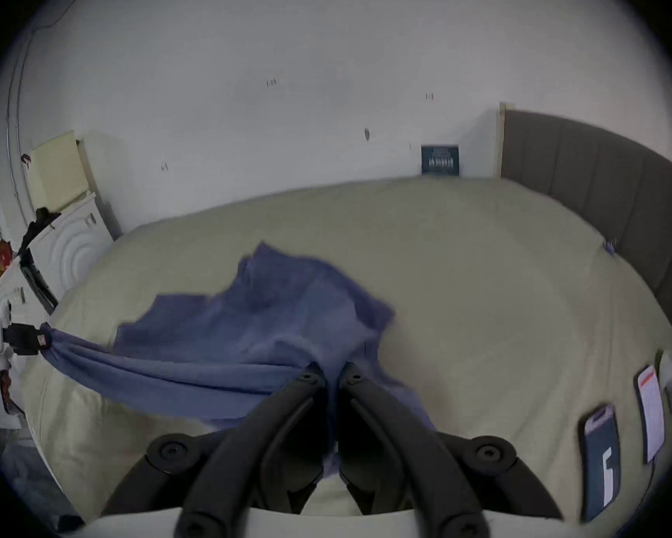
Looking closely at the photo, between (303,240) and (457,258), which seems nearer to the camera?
(457,258)

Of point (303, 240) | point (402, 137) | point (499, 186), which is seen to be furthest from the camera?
point (402, 137)

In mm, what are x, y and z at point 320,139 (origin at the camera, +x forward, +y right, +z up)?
(778, -63, 510)

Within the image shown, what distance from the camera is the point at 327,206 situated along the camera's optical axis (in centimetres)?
61.8

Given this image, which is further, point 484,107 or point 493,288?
point 484,107

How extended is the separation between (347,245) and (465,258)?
0.719 ft

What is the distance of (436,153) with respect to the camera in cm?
78.6

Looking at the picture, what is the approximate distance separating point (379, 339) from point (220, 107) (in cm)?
100.7

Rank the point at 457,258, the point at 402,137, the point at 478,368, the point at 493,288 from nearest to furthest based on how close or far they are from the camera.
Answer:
1. the point at 478,368
2. the point at 493,288
3. the point at 457,258
4. the point at 402,137

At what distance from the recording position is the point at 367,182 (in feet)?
2.62

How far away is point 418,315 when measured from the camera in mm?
267

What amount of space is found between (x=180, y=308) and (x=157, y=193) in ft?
3.33

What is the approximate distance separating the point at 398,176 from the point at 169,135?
1.08 metres

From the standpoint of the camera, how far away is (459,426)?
151 millimetres

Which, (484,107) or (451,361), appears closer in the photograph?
(451,361)

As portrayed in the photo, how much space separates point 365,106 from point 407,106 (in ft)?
0.54

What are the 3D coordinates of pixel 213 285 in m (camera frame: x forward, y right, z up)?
(0.377, -0.232, -0.031)

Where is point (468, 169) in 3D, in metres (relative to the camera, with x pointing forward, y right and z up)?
(0.811, 0.592, 0.446)

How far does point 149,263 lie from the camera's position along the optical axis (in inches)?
20.52

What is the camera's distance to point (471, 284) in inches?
11.42

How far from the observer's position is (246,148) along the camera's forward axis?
2.585 ft

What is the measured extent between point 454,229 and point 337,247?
0.25 metres

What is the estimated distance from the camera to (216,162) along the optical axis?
81.5 centimetres
